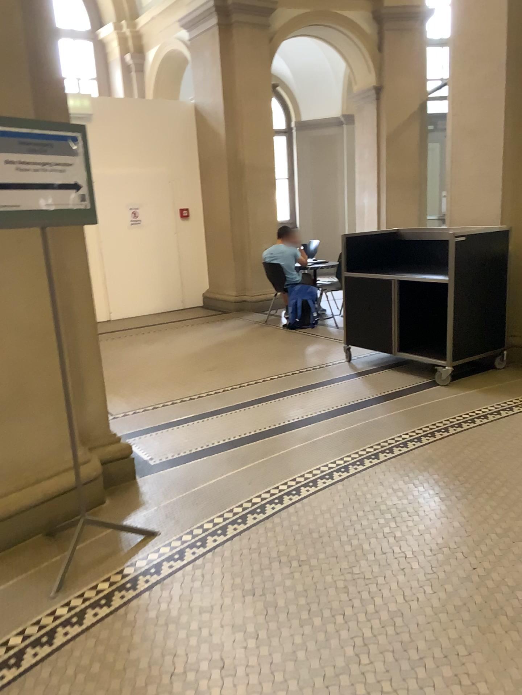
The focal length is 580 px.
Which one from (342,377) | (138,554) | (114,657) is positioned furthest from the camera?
(342,377)

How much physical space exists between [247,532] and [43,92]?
2.30 meters

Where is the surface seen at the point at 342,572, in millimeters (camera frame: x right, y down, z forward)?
(320, 906, 2303)

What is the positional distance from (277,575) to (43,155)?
1.89 m

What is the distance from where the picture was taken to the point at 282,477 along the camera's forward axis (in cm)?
316

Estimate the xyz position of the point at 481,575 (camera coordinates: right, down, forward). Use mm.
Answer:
(848, 891, 2240)

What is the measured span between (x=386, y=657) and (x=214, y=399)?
9.59ft

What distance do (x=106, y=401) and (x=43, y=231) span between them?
210 centimetres

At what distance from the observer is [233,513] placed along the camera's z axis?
2.80m

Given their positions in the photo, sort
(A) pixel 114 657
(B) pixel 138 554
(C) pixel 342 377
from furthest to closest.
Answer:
(C) pixel 342 377 > (B) pixel 138 554 > (A) pixel 114 657

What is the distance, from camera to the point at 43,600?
7.36 ft

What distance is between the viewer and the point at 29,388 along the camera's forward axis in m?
2.73

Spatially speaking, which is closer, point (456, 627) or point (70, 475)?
point (456, 627)

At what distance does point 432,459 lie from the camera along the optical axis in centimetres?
329

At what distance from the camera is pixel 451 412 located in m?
3.99

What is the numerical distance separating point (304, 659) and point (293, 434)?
6.49 ft

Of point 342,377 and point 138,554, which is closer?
point 138,554

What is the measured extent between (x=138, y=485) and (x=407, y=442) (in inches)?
63.6

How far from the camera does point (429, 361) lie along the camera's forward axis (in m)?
4.86

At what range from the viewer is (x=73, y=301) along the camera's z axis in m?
2.99

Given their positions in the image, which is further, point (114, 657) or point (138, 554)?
point (138, 554)

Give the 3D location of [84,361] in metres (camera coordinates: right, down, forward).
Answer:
(-0.95, 0.08, 3.10)

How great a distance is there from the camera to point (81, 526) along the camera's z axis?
2.76m
